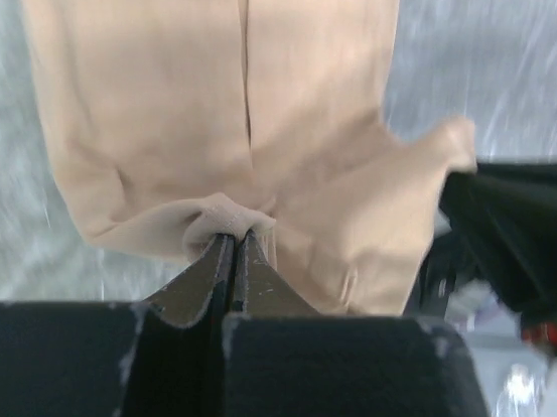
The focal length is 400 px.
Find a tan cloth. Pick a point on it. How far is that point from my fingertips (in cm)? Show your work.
Where the fingertips would meet: at (239, 236), depth: about 14.9 cm
Tan cloth: at (211, 77), depth: about 22.0 cm
Ahead = object depth - fingertip depth = 22.0 - 14.9 = 7.1 cm
Right of the fingertips: about -1.9 cm
Down from the fingertips: about -8.1 cm
Straight-line distance = sqrt(ahead^2 + right^2 + down^2) = sqrt(7.1^2 + (-1.9)^2 + (-8.1)^2) = 10.9 cm
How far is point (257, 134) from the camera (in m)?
0.245
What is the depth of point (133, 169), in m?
0.215
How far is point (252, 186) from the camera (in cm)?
25.0
